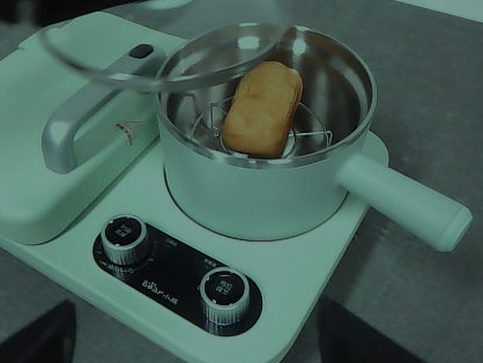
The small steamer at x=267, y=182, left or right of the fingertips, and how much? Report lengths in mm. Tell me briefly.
Probably 46 mm right.
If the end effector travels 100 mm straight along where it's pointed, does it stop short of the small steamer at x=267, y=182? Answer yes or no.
Yes
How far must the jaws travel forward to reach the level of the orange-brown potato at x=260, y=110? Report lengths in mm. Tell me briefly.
About 255 mm along the axis.
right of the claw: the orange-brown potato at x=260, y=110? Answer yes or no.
Yes
